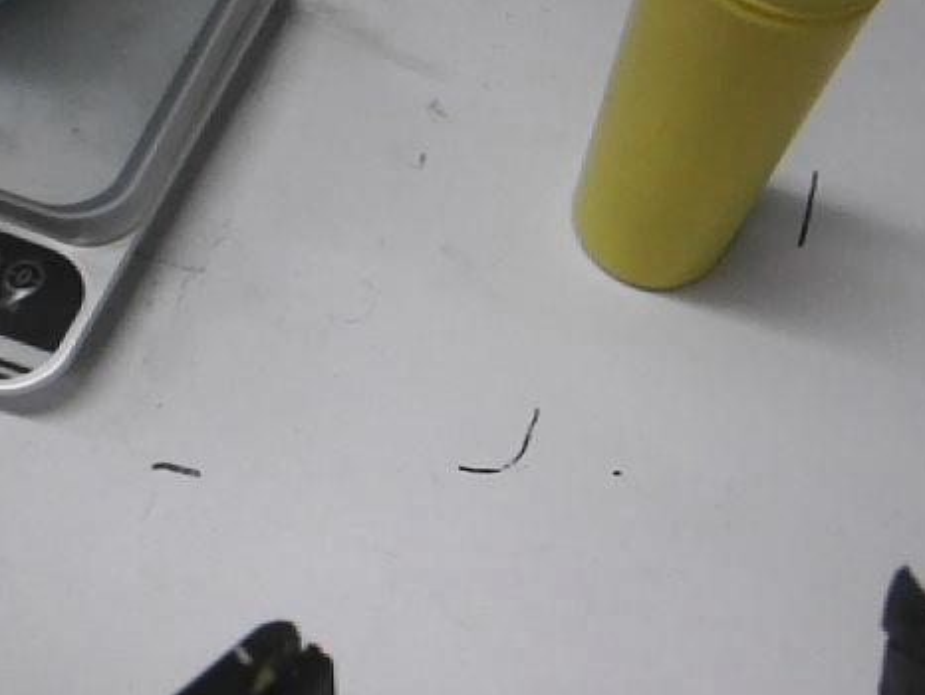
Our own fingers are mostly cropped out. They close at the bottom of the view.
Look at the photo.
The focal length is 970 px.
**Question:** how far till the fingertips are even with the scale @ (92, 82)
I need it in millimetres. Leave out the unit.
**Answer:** 242

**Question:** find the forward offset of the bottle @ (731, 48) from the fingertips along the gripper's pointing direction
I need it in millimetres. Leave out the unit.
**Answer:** 181

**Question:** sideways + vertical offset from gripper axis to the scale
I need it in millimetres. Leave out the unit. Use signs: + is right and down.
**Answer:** [-165, -60]

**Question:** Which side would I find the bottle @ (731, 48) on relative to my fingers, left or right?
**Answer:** right

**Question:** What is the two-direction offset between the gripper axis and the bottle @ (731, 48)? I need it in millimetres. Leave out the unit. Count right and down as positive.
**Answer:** [35, -71]

